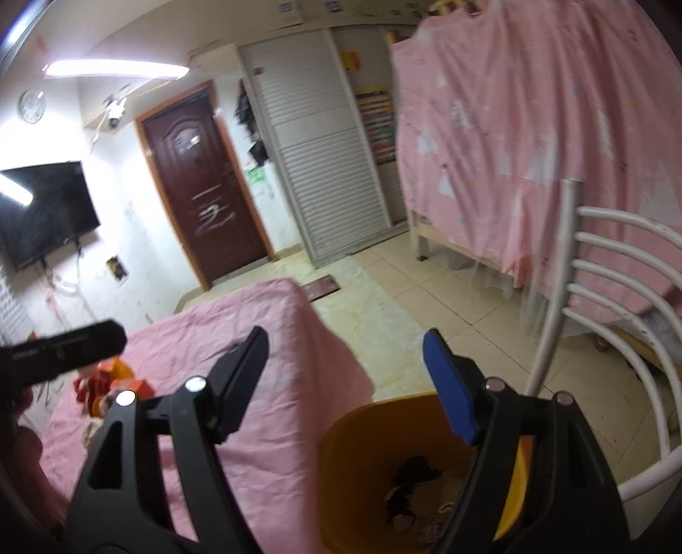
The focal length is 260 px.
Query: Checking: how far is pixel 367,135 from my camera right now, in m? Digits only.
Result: 1.96
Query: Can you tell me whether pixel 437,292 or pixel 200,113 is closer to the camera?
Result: pixel 437,292
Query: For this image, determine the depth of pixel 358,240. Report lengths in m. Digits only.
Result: 2.27
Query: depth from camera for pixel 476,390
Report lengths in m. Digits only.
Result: 0.07
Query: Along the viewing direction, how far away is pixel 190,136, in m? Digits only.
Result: 2.08
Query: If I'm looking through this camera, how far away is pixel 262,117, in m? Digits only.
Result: 1.66
